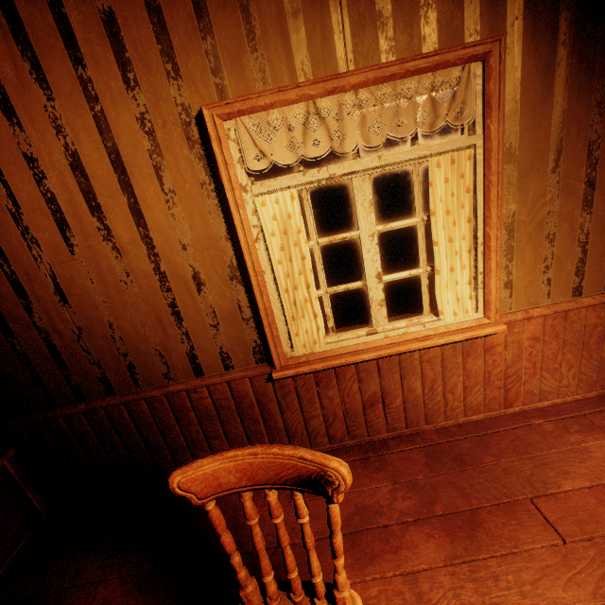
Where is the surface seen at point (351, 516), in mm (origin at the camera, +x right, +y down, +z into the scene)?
(308, 1355, 1914)

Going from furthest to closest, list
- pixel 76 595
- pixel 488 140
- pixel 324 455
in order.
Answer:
1. pixel 76 595
2. pixel 488 140
3. pixel 324 455

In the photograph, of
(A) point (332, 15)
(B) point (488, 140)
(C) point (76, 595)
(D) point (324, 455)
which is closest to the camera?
(D) point (324, 455)

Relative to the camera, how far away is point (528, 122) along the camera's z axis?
1.72 m

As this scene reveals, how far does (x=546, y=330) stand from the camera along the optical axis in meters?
2.15

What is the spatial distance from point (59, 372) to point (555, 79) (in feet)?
11.7

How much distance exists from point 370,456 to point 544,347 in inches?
59.3

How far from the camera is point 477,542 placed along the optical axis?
5.41ft

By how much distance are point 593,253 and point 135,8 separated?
3004mm

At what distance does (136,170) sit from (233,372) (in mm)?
1405

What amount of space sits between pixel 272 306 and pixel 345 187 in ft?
69.6

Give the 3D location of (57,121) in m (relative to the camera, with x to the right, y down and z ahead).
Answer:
(-1.31, -0.96, 1.61)

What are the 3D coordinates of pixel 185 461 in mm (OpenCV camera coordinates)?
(-926, 1263, 2398)

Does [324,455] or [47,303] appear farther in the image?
[47,303]

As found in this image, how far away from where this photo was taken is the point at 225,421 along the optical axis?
2283 millimetres

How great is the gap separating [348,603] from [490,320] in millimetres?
1756

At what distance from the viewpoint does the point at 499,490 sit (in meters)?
1.88

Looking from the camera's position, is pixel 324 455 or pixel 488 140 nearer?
pixel 324 455

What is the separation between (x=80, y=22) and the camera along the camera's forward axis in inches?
58.1

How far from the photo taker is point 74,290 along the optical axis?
1.93m

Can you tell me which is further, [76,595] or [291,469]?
[76,595]

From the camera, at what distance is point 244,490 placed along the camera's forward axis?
1.04 m

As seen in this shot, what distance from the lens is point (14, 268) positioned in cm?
186
